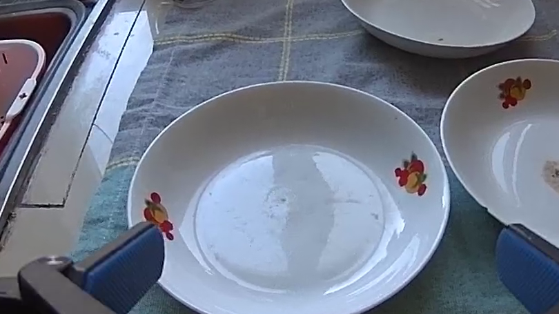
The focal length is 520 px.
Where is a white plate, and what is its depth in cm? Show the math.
Location: (292, 210)
Opposite edges: (128, 205), (448, 205)
Span in the image = 448 - 128 = 320 px
Physical span ≈ 17.6 cm
Distance = focal length × physical span / span in the image = 520 × 17.6 / 320 = 28.6 cm
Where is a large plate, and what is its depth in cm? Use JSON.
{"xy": [423, 2], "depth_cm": 49.9}
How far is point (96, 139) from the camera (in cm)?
35.6
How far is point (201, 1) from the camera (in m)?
0.507
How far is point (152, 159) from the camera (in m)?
0.296
